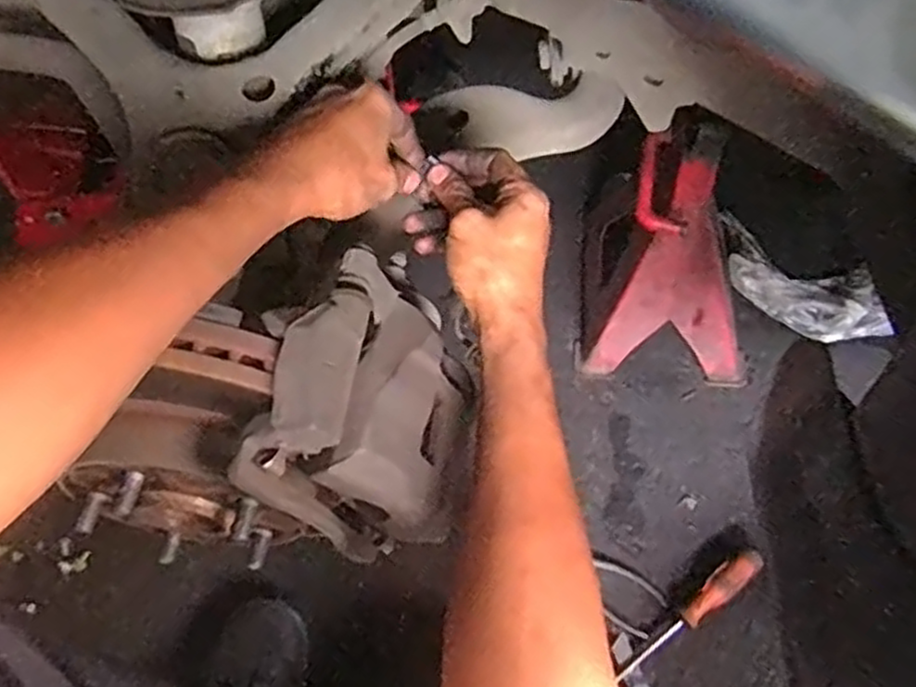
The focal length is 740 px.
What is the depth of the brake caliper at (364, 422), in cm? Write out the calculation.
Opposite edges: (404, 255), (297, 519)
True size: about 16.8 cm
Size in pixels = sqrt((404 - 297)^2 + (519 - 255)^2) = 285 px
Depth = focal length * true size / size in pixels = 740 * 16.8 / 285 = 43.6 cm
